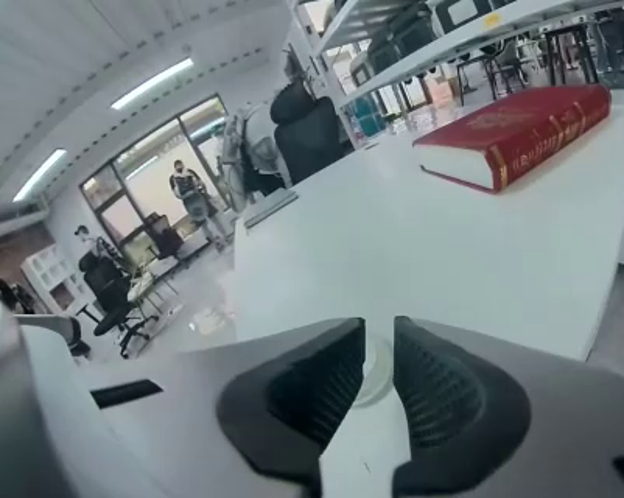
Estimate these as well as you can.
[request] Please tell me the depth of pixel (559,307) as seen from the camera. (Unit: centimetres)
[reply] 8.3 centimetres
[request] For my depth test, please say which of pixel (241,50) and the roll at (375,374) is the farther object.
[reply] pixel (241,50)
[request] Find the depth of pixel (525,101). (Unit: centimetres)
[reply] 21.1 centimetres
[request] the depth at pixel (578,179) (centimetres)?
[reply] 12.0 centimetres
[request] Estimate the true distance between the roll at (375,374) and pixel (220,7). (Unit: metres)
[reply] 3.845 metres
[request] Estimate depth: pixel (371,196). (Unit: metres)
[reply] 0.366 metres
